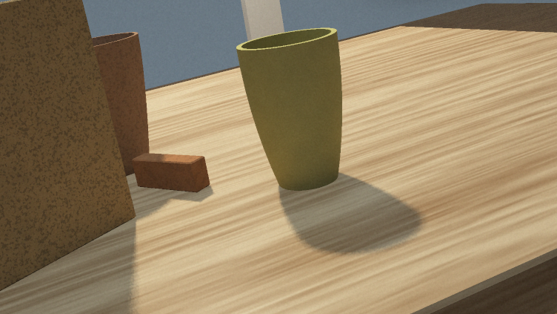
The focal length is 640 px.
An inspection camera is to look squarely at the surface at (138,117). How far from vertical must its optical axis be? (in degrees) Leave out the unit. 81
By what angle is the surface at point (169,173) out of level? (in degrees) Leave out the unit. 90
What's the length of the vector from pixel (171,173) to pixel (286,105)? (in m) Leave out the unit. 0.099
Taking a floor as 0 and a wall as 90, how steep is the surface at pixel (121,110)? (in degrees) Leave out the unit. 82
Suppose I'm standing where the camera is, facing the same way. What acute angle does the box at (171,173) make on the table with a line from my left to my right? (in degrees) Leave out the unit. 33
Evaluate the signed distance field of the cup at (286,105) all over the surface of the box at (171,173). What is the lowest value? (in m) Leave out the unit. 0.041
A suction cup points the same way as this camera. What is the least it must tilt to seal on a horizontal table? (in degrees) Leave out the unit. 72
